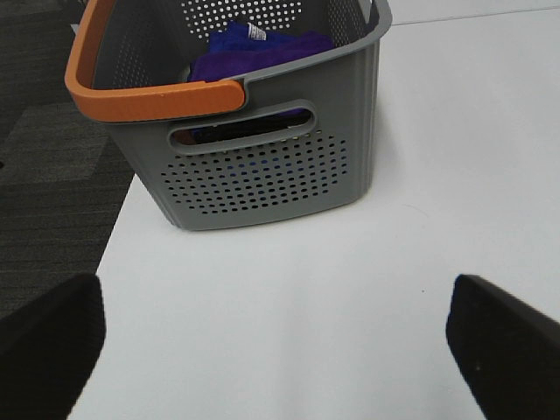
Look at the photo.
Seen from the hand camera, aiming at the orange handle at 150,97 calls for a shift up.
Looking through the camera, the orange handle at 150,97 is about 0.32m away.
For alignment with the orange handle at 150,97, the direction of travel is left.
